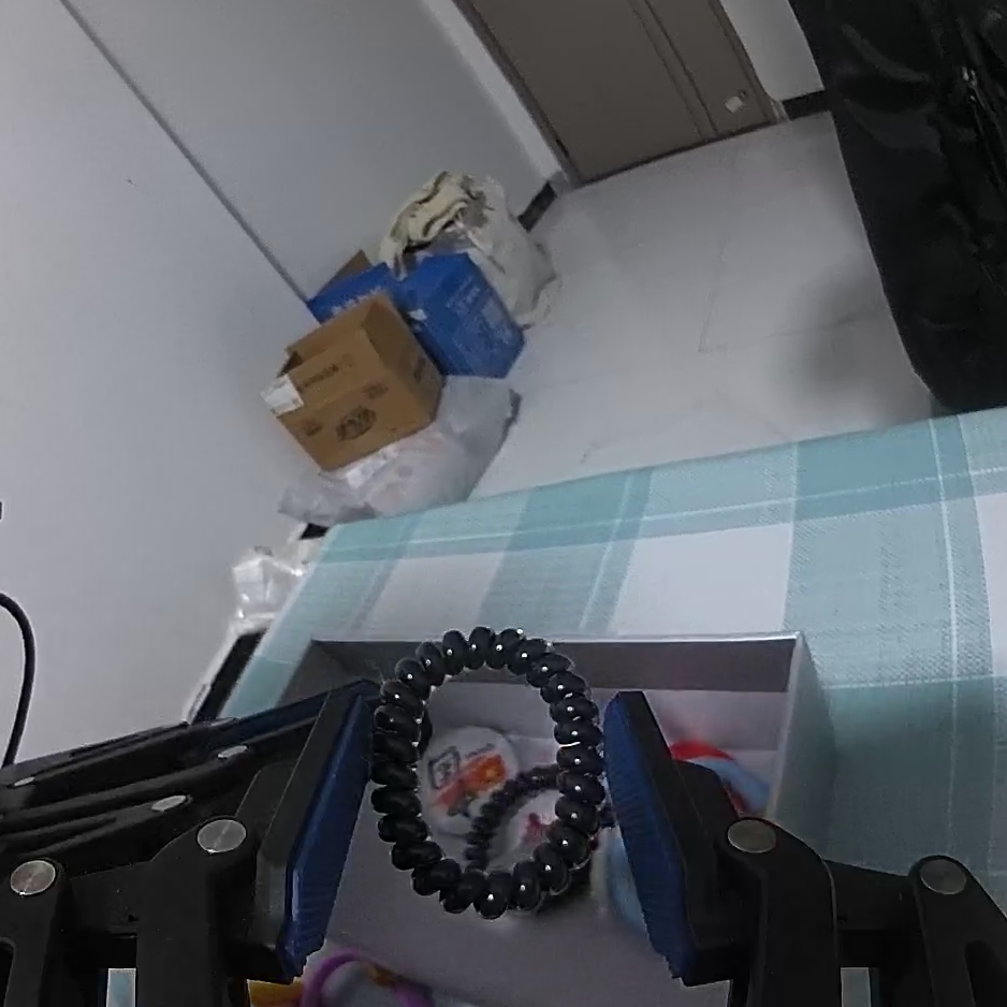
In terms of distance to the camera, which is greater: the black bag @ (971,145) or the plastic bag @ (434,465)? The plastic bag.
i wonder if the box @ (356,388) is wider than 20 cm Yes.
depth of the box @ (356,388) 112.3 cm.
